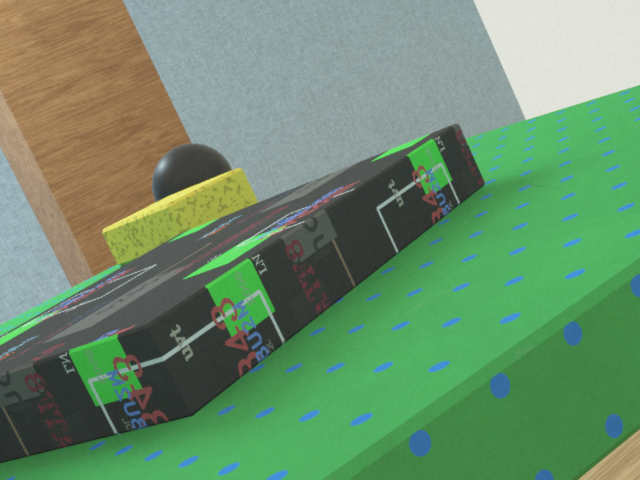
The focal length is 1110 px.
Q1. How much distance separates the camera from the box @ (218, 299) (cm)?
A1. 29.1cm.

Q2. In this picture, how far from the camera is the point at (106, 369) (cm)?
A2. 28.4cm.

Q3. is the sponge @ (178, 215) further away than 200cm from cam
A3. No.

Q4. Distance of the point at (9, 430) from camera < 17cm?
A4. No.

Q5. the depth at the point at (258, 150) (cm)?
A5. 398.6cm.

Q6. how much deeper in the frame is the point at (210, 297) than the point at (439, 440)
(in cm)
A6. 9.0cm.

